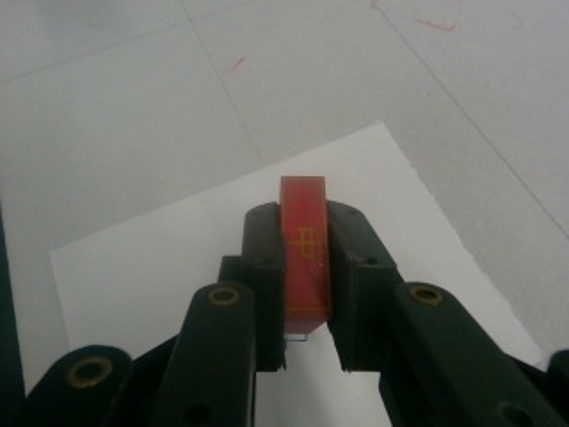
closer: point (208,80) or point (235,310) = point (235,310)
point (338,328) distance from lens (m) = 0.08
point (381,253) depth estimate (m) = 0.08
